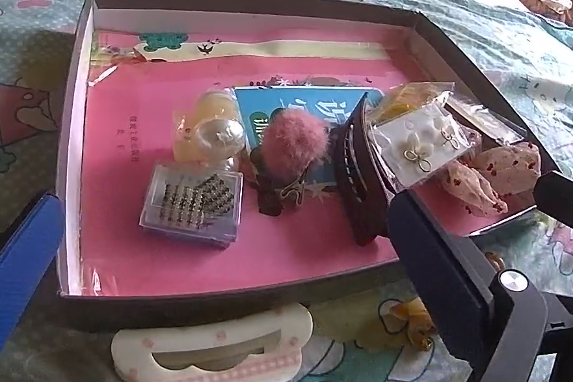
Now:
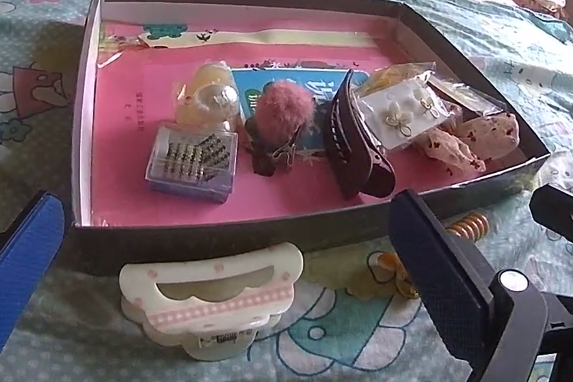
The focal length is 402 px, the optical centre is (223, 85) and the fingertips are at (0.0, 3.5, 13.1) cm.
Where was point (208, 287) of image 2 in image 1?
[209, 356]
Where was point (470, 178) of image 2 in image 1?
[491, 222]
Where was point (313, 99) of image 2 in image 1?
[325, 128]
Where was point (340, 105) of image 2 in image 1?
[354, 133]
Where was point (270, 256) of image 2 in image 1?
[277, 319]
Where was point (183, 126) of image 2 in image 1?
[181, 163]
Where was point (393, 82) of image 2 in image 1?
[412, 107]
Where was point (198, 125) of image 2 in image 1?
[198, 162]
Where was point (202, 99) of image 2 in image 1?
[204, 134]
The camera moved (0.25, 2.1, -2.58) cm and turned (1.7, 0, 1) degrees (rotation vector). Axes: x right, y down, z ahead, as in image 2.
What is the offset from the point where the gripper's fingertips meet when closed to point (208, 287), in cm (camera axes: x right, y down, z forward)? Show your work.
Match in image 1: (209, 356)
Lens distortion: too large to triangulate
Depth by eye ≈ 14.2 cm
Right of the camera ≈ -0.6 cm
Down from the camera ≈ 7.9 cm
From the fingertips = (right, down, depth) - fingertips = (-0.6, 7.9, 14.2) - (0.0, 3.5, 13.1) = (-0.6, 4.4, 1.1) cm
Would closing now pinch that exact spot? no
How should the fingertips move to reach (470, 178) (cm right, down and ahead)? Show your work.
Match in image 1: (491, 222)
Lens distortion: too large to triangulate
Depth by eye ≈ 19.5 cm
Right of the camera ≈ 14.3 cm
Down from the camera ≈ 5.4 cm
From the fingertips = (right, down, depth) - fingertips = (14.3, 5.4, 19.5) - (0.0, 3.5, 13.1) = (14.3, 1.9, 6.4) cm
Would closing now pinch that exact spot? no
